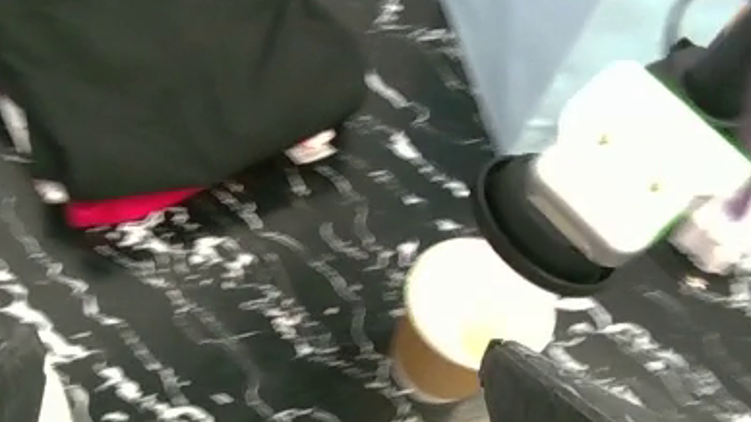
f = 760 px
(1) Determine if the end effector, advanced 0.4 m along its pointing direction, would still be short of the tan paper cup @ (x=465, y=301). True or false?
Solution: false
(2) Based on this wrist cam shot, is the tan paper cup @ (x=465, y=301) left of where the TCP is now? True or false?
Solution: false
